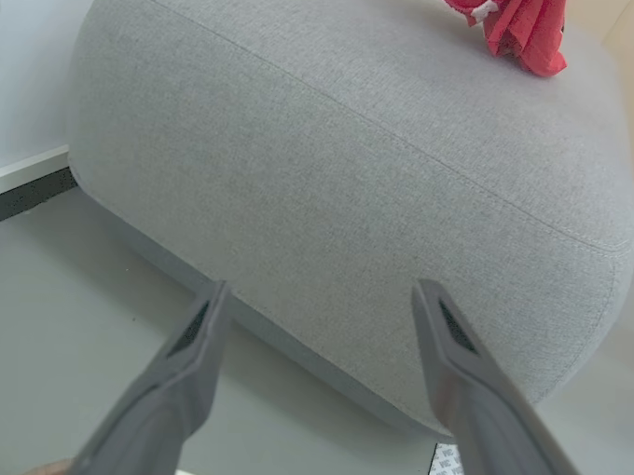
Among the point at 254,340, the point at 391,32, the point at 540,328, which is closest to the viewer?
the point at 540,328

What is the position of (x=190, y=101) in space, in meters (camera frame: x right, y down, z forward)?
(-0.103, -0.110, 0.370)

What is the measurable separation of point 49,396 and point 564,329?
43.6 centimetres

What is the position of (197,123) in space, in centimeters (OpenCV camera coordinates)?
(-9.8, -9.3, 37.2)

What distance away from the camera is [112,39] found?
0.388m

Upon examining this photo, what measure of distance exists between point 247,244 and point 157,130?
124 mm

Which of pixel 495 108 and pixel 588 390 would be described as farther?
pixel 588 390

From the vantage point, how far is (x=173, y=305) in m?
0.518

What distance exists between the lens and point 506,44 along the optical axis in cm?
42.7

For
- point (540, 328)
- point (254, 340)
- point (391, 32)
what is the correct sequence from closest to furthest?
point (540, 328) → point (391, 32) → point (254, 340)

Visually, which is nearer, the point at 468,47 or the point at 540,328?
the point at 540,328

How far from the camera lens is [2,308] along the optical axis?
45.1cm

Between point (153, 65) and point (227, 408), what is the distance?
1.067 feet

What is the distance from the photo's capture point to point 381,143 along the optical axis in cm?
33.8

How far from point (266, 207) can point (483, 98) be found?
0.199 metres

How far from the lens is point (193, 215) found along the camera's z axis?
0.409 m

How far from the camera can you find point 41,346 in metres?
0.437

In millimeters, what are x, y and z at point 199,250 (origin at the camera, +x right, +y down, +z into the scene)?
(-111, 12, 424)

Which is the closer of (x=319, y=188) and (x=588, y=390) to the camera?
(x=319, y=188)

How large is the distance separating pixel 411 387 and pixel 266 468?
0.160 meters

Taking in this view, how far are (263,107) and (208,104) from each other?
4.7 cm

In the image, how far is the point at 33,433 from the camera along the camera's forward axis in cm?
37.6

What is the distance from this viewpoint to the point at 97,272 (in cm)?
52.0
